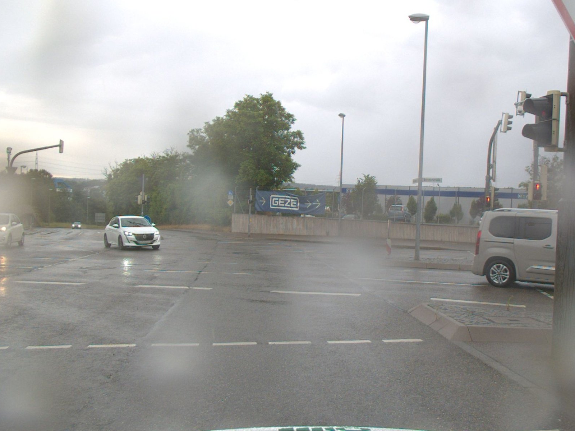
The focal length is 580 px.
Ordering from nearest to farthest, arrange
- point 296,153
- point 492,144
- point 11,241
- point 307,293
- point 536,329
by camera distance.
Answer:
point 536,329 → point 307,293 → point 11,241 → point 492,144 → point 296,153

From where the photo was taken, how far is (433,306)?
8.87m

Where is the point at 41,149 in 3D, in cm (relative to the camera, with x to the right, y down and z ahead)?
(-1750, -452, 4154)

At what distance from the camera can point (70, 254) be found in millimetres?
22391

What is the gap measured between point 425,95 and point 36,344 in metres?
15.9

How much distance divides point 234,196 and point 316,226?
30.5ft

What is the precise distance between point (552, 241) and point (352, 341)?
8030 mm

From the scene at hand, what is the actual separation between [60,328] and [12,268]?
10369 millimetres

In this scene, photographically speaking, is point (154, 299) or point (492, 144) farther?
point (492, 144)

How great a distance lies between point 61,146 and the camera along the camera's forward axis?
136ft

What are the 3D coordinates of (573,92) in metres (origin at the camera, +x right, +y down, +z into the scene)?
(3.14, -1.29, 6.31)

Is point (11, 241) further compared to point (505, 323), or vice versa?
point (11, 241)

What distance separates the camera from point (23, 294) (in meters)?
11.1

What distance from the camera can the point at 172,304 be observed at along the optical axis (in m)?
9.94

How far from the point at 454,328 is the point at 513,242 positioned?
6.70 meters

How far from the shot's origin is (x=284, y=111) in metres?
49.2

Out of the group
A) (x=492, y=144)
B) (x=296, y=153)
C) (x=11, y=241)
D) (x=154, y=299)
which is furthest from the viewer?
(x=296, y=153)

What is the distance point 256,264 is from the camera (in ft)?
59.7

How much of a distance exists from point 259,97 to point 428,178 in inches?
1277

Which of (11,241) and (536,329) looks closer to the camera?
(536,329)

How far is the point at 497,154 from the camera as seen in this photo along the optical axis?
32.2 meters

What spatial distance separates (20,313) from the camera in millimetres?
8923

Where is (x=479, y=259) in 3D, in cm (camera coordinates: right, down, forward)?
(461, 100, 1387)
